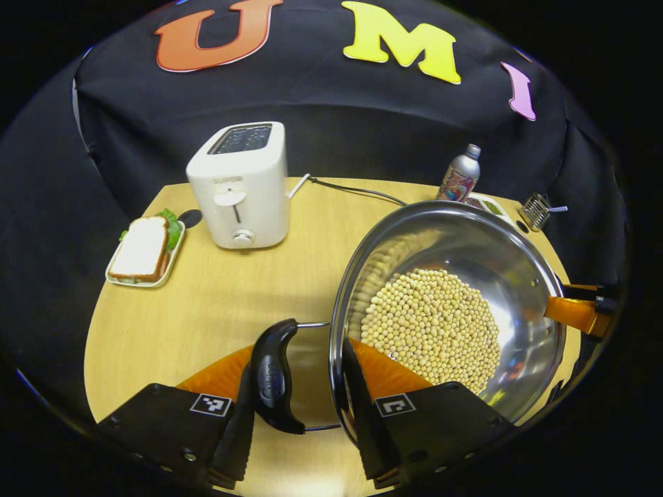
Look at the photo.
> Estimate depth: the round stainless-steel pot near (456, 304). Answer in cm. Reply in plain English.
Seen from the camera, the round stainless-steel pot near (456, 304) lies at a depth of 19.2cm.
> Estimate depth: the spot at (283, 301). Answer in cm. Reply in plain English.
Seen from the camera, the spot at (283, 301) lies at a depth of 26.8cm.
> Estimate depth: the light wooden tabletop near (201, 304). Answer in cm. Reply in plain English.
Seen from the camera, the light wooden tabletop near (201, 304) lies at a depth of 24.5cm.
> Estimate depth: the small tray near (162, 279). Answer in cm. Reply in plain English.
Seen from the camera, the small tray near (162, 279) lies at a depth of 24.0cm.
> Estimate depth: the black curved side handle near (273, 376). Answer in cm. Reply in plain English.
Seen from the camera, the black curved side handle near (273, 376) lies at a depth of 9.1cm.
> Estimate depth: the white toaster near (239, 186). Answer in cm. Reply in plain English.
Seen from the camera, the white toaster near (239, 186) lies at a depth of 22.0cm.
